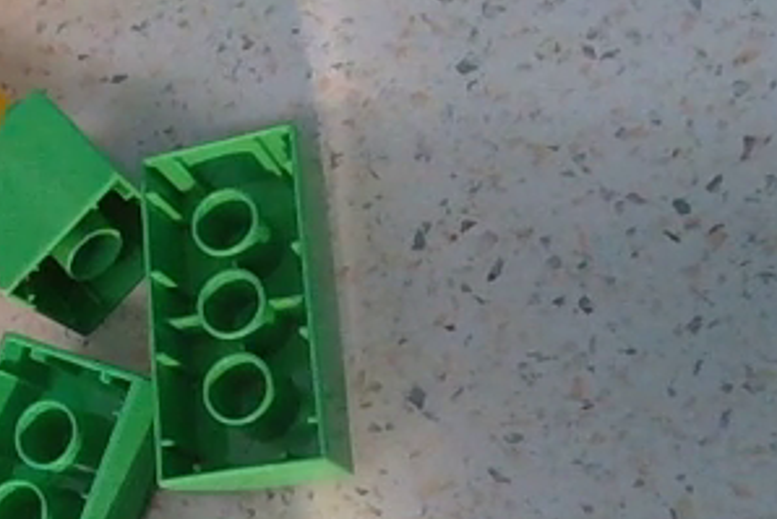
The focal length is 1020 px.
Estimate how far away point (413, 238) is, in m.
0.200
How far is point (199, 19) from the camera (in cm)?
22.5
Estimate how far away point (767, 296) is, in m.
0.177
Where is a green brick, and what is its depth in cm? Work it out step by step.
Location: (246, 301)
Opposite edges: (231, 139), (256, 485)
Size in pixels = sqrt((256 - 231)**2 + (485 - 139)**2) = 347 px
Actual size ~ 6.5 cm
Depth = focal length * actual size / size in pixels = 1020 * 6.5 / 347 = 19.1 cm
